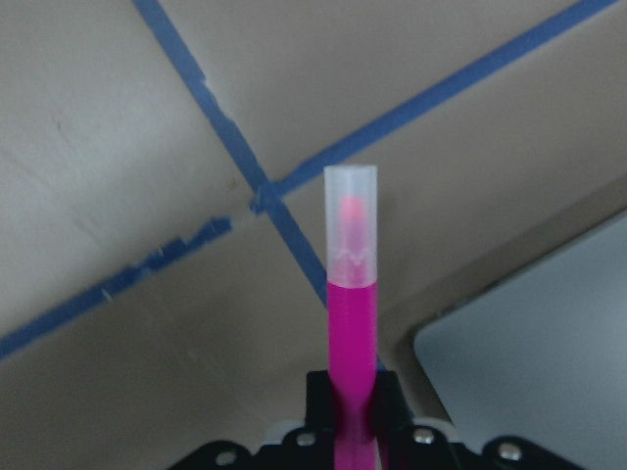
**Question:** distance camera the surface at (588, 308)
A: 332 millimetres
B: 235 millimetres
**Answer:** B

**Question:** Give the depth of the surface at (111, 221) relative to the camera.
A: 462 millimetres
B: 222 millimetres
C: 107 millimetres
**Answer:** B

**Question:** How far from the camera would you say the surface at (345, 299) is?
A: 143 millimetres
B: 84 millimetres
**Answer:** A

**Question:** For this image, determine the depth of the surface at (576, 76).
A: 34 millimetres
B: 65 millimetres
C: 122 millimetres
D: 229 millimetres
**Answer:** D

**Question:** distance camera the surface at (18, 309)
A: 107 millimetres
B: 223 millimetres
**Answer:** B

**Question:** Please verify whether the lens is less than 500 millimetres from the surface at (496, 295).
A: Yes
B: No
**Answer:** A

